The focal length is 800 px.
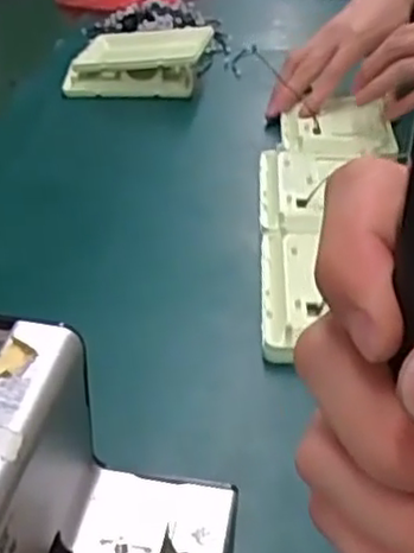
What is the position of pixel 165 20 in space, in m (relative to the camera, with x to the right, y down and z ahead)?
(-0.047, -0.290, 0.916)

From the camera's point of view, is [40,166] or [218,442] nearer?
[218,442]

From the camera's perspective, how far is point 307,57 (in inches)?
30.22

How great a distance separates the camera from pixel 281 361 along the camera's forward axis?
47.4 cm

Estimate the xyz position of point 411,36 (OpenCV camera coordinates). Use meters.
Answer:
(0.168, -0.198, 0.670)

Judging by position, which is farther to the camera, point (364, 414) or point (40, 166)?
point (40, 166)

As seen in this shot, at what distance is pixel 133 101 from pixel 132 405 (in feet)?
1.461

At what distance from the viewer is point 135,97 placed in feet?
2.676

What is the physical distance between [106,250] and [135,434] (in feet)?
0.659

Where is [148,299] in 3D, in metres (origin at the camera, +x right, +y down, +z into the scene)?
(-0.039, 0.016, 0.540)

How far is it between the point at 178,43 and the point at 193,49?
1.9cm

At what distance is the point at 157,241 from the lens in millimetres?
602

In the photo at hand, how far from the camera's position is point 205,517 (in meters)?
0.283

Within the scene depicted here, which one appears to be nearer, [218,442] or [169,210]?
[218,442]

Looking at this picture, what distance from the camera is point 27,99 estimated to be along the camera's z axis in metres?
0.832

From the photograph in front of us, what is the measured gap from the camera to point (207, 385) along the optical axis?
46.5 centimetres

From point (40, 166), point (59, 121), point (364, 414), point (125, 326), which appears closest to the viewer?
point (364, 414)

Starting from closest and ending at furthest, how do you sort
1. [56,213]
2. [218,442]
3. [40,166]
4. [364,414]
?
[364,414], [218,442], [56,213], [40,166]

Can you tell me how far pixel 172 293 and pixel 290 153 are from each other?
198mm

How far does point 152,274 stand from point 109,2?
636 mm

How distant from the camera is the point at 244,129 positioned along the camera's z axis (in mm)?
759

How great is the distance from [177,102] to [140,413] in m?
0.448

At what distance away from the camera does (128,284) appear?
21.84 inches
